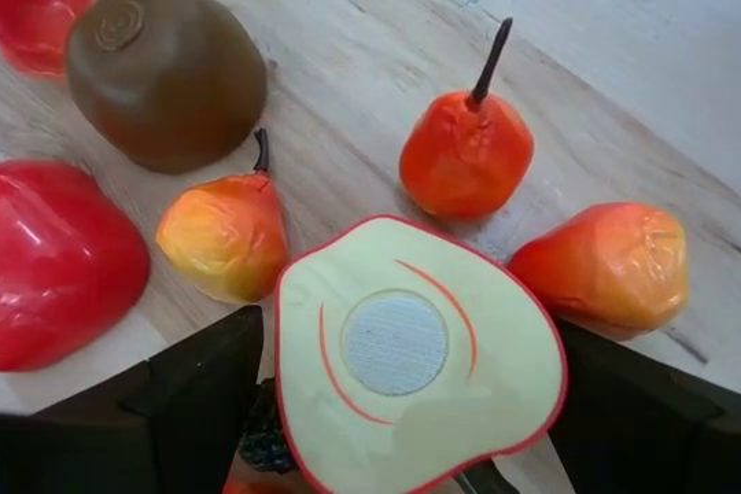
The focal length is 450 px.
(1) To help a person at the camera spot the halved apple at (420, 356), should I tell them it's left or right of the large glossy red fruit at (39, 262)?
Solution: right
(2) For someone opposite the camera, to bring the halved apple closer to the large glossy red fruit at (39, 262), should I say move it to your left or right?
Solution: right
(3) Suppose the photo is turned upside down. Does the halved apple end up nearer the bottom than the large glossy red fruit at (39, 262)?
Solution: no
